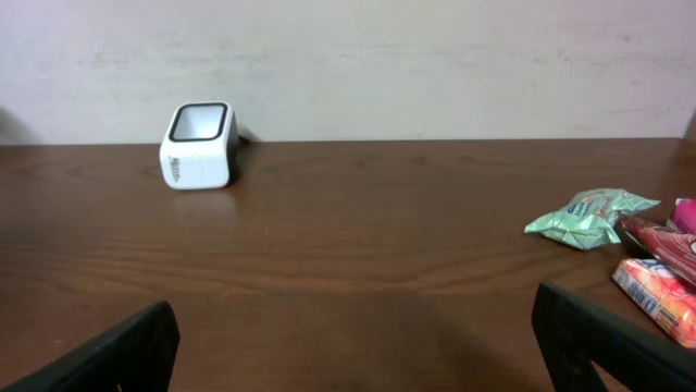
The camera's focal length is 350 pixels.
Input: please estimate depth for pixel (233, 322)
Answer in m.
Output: The camera is separated from pixel (233, 322) by 0.297 metres.
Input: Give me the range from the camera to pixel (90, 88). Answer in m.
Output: Looking through the camera, pixel (90, 88) is about 0.562 metres away.
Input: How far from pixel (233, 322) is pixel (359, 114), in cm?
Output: In the real scene, pixel (359, 114) and pixel (233, 322) are separated by 38.1 centimetres, point to point.
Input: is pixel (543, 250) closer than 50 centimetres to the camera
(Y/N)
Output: Y
